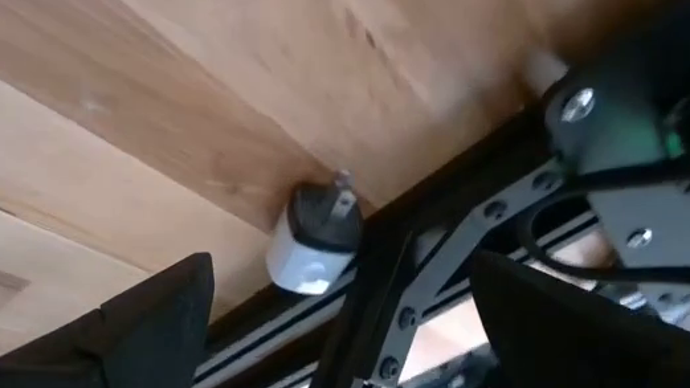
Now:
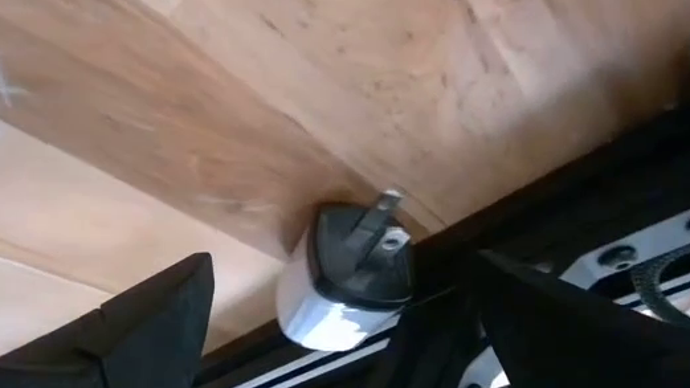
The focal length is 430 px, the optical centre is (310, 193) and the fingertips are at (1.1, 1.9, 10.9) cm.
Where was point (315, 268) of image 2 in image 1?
[294, 227]
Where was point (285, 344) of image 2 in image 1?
[273, 304]
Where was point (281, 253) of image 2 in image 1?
[267, 227]
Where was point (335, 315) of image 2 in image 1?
[310, 258]
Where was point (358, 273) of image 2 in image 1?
[323, 227]
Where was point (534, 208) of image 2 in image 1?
[442, 183]
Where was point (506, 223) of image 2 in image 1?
[424, 194]
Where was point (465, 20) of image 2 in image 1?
[381, 60]
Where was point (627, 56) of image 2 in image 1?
[484, 80]
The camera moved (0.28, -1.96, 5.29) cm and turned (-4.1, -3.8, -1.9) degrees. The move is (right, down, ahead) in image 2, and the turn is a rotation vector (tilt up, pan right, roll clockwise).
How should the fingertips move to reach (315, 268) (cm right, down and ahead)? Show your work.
Match in image 1: (294, 227)
Lens distortion: small
Without the rotation = (294, 227) rotated by (4.1, 3.8, 1.9) degrees = (322, 196)
Shift in y = 196 - 268 = -72 px
Pixels from centre = 196 - 193 = 3 px
Depth = (focal length * move down - pixels from centre * move ahead) / shift = (430 * (-1.96) - 3 * 5.29) / (-72) = (-842.8 - 15.87) / (-72) = -858.67 / (-72) = 11.9 cm
Right of the camera = (x - centre x) * depth / focal length = (315 - 310) * 11.9 / 430 = 0.1 cm
Down from the camera = (y - centre y) * depth / focal length = (268 - 193) * 11.9 / 430 = 2.1 cm
Offset = (right, down, depth) - fingertips = (0.1, 2.1, 11.9) - (1.1, 1.9, 10.9) = (-1.0, 0.2, 1.0) cm
Between the fingers? maybe
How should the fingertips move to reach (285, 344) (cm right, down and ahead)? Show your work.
Match in image 1: (273, 304)
Lens distortion: small
Without the rotation = (273, 304) rotated by (4.1, 3.8, 1.9) degrees = (299, 271)
Shift in y = 271 - 344 = -73 px
Pixels from centre = 271 - 193 = 78 px
Depth = (focal length * move down - pixels from centre * move ahead) / shift = (430 * (-1.96) - 78 * 5.29) / (-73) = (-842.8 - 412.62) / (-73) = -1255.42 / (-73) = 17.2 cm
Right of the camera = (x - centre x) * depth / focal length = (285 - 310) * 17.2 / 430 = -1.0 cm
Down from the camera = (y - centre y) * depth / focal length = (344 - 193) * 17.2 / 430 = 6.0 cm
Offset = (right, down, depth) - fingertips = (-1.0, 6.0, 17.2) - (1.1, 1.9, 10.9) = (-2.1, 4.1, 6.3) cm
Between the fingers? no
